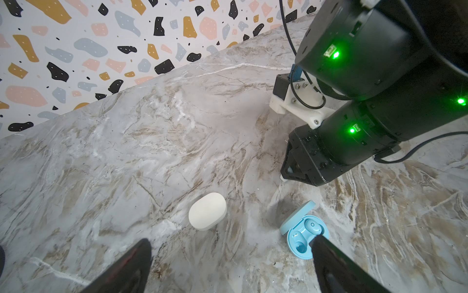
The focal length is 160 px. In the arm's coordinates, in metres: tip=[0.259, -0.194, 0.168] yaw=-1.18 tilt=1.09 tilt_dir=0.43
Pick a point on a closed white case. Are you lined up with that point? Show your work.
Closed white case: pixel (207, 214)
Going straight down, the gripper lands at: (240, 263)
Gap right in the picture ≈ -0.046 m
Gap up in the picture ≈ 0.056 m
Picture right, in the arm's axes = (cos(yaw), sin(yaw)) = (cos(-1.18), sin(-1.18)) = (0.381, -0.925)
Picture up, in the arm's axes = (-sin(yaw), cos(yaw)) = (0.925, 0.381)
Move = gap right · picture right + gap up · picture up = -0.046 · (0.381, -0.925) + 0.056 · (0.925, 0.381) = (0.034, 0.064) m
Goal = tip + move = (0.259, -0.194) + (0.034, 0.064) = (0.293, -0.130) m
Length of the move = √(0.034² + 0.064²) = 0.072 m
Lined up (within 0.02 m)? 0.072 ≥ 0.02, so no
